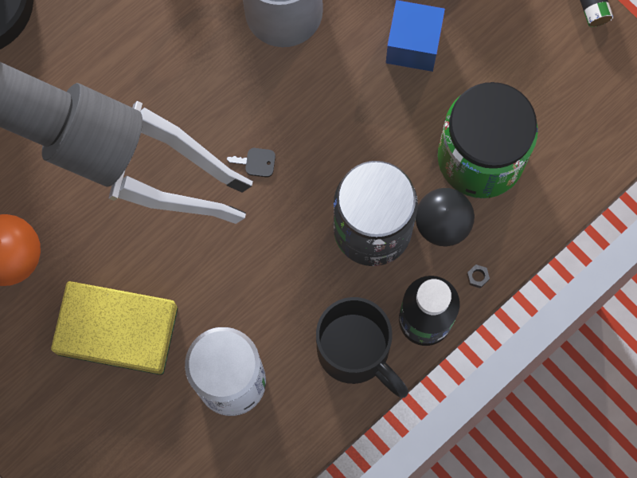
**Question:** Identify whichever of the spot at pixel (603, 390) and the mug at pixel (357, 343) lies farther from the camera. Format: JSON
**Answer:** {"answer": "spot at pixel (603, 390)"}

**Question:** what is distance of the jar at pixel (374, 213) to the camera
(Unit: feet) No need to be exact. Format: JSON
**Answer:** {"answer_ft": 4}

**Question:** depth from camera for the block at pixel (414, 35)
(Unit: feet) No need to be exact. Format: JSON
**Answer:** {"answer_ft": 4}

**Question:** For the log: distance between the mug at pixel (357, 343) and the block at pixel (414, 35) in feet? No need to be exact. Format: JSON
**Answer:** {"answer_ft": 1}

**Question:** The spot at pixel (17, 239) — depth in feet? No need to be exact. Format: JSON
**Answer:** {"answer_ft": 4}

